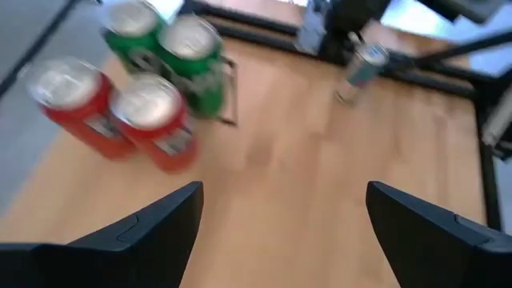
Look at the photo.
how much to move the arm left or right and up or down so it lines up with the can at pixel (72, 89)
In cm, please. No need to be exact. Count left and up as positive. [18, 3]
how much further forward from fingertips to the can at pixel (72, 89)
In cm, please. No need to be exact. 14
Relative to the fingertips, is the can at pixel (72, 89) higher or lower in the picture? higher
